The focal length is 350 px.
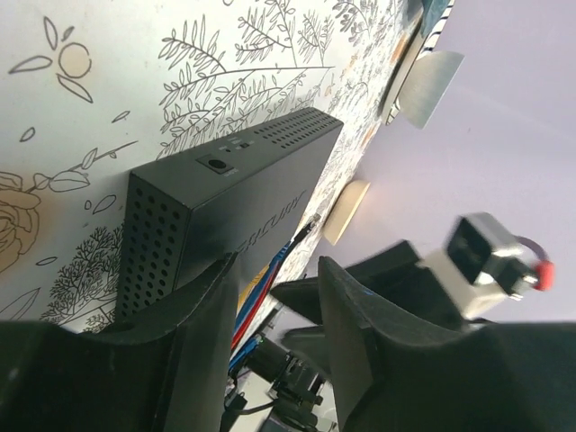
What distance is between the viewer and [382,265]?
279mm

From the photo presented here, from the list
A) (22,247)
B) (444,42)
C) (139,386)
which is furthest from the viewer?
(444,42)

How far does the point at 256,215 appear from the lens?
0.16 m

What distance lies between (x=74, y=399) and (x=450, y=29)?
2.477 ft

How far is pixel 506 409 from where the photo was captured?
3.0 cm

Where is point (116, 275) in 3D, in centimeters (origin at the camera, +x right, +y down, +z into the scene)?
(-6.2, 2.1, 13.2)

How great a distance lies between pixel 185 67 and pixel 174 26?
0.55 inches

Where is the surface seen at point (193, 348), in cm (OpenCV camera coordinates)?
(-1.8, 2.6, 7.2)

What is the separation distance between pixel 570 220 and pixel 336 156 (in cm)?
49.8

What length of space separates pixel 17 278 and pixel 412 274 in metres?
0.26

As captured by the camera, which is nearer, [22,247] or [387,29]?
[22,247]

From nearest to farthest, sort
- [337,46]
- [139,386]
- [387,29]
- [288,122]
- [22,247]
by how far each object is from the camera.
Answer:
[139,386], [22,247], [288,122], [337,46], [387,29]

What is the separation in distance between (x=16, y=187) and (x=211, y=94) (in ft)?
0.23

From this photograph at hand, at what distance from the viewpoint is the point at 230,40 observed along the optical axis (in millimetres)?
120

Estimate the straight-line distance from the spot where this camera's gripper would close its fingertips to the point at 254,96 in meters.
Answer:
0.07

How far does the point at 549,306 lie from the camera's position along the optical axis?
2.207 feet

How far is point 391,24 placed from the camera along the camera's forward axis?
327 mm

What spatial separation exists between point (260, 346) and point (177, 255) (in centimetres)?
54.5

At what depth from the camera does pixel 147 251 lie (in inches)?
4.74

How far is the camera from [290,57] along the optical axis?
0.17m

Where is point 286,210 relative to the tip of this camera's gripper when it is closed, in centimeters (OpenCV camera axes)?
(0.5, -2.4, 6.5)

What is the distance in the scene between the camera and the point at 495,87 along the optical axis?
0.62 m

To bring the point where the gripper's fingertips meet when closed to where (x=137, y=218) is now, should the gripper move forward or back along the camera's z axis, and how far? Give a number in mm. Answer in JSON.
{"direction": "back", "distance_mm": 34}

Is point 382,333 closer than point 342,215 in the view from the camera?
Yes

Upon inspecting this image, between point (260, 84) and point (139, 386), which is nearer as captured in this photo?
point (139, 386)

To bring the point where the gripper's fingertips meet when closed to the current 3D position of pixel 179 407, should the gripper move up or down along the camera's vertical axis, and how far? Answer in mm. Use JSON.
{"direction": "down", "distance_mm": 18}

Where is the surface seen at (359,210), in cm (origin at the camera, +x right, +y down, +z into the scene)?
(16.8, -2.0, 75.5)
